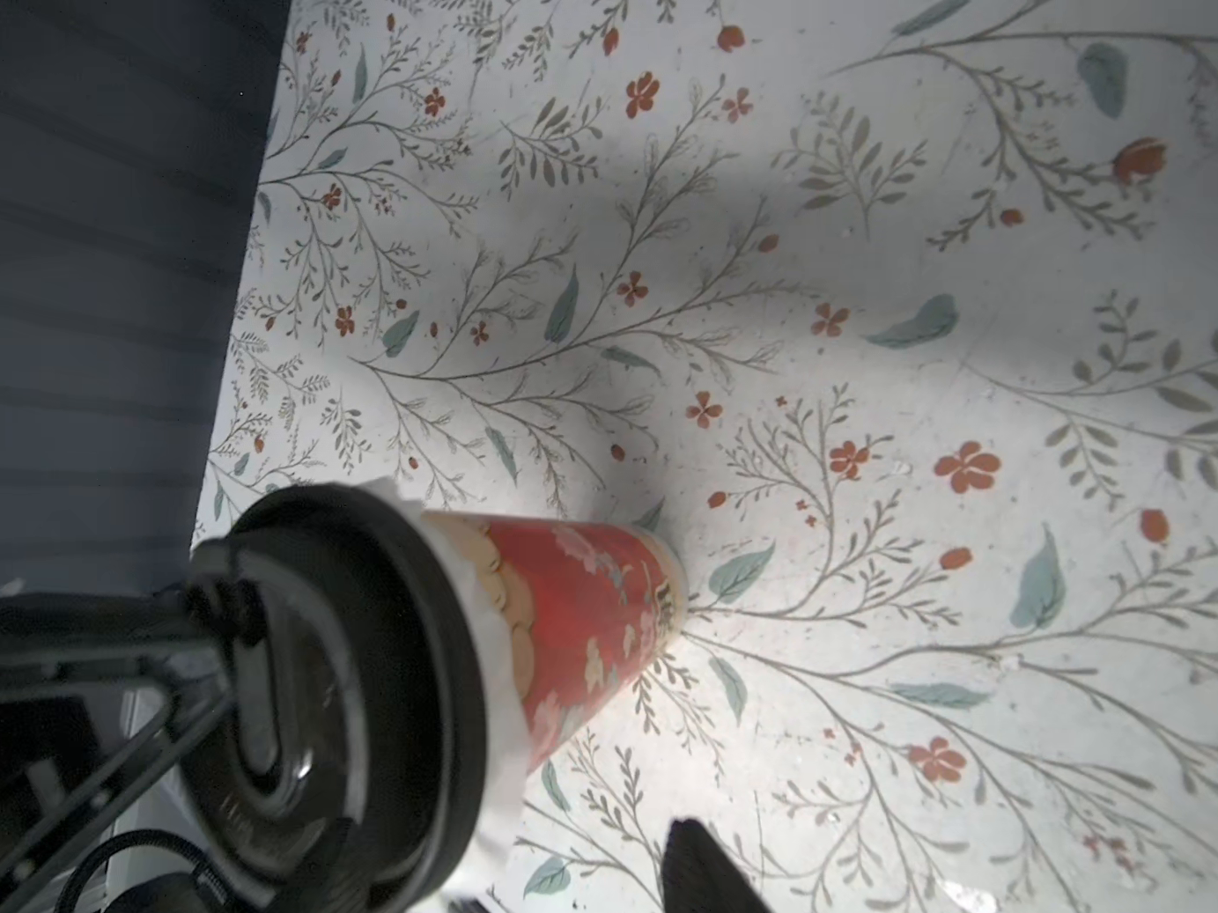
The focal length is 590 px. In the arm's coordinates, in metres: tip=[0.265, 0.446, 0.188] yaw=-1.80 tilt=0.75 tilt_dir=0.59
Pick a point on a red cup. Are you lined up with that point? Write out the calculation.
Red cup: at (586, 585)
Spot straight below the gripper: (769, 663)
Error right in the picture: about -0.029 m
Error up in the picture: about 0.034 m
Picture right, in the arm's axes = (cos(yaw), sin(yaw)) = (cos(-1.80), sin(-1.80)) = (-0.227, -0.974)
Picture up, in the arm's axes = (-sin(yaw), cos(yaw)) = (0.974, -0.227)
Move = error right * picture right + error up * picture up = -0.029 * (-0.227, -0.974) + 0.034 * (0.974, -0.227) = (0.040, 0.021) m
Goal = tip + move = (0.265, 0.446) + (0.040, 0.021) = (0.305, 0.467) m
Length of the move = sqrt(0.040^2 + 0.021^2) = 0.045 m
Lined up (within 0.02 m)? 0.045 >= 0.02, so no
